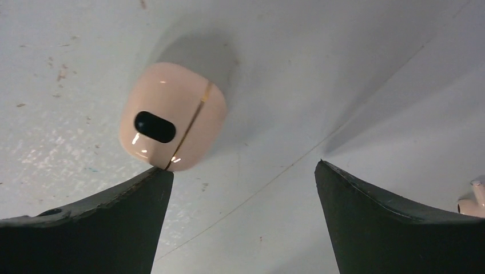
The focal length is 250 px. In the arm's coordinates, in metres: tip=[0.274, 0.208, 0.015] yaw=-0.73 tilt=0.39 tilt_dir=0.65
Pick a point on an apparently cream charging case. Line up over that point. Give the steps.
Apparently cream charging case: pixel (175, 108)
Where the gripper would land: (243, 161)
Error right in the picture ≈ -0.031 m
Error up in the picture ≈ 0.046 m
Picture right, in the arm's axes = (cos(yaw), sin(yaw)) = (cos(-0.73), sin(-0.73)) = (0.745, -0.667)
Picture up, in the arm's axes = (-sin(yaw), cos(yaw)) = (0.667, 0.745)
Move = error right · picture right + error up · picture up = -0.031 · (0.745, -0.667) + 0.046 · (0.667, 0.745) = (0.008, 0.055) m
Target = tip + move = (0.274, 0.208) + (0.008, 0.055) = (0.282, 0.263) m
Distance to move = √(0.008² + 0.055²) = 0.056 m
Lined up to begin with (within 0.02 m)? 0.056 ≥ 0.02, so no
